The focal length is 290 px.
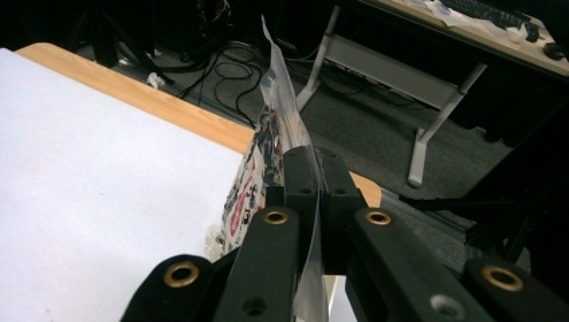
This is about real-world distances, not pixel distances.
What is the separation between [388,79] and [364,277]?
165.3 cm

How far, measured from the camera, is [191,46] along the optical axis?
66.42 inches

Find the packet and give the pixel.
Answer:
[271, 134]

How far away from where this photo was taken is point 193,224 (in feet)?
1.351

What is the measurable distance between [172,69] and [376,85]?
1311 millimetres

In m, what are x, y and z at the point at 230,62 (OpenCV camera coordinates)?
(-0.329, -0.618, 1.805)

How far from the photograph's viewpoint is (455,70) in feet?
4.624

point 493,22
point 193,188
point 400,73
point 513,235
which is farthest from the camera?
point 400,73

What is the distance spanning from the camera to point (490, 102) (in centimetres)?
172.3

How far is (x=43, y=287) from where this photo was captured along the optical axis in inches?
12.81

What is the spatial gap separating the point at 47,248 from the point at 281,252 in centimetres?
41.6

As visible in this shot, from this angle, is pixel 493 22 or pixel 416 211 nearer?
pixel 493 22

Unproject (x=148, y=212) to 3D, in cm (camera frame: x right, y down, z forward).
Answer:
(-19.0, 7.2, 40.9)

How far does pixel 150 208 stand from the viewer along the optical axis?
41.4cm

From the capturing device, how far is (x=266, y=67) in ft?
6.081

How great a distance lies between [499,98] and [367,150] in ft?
2.932

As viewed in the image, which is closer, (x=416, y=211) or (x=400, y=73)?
(x=416, y=211)

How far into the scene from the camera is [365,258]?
0.066 metres
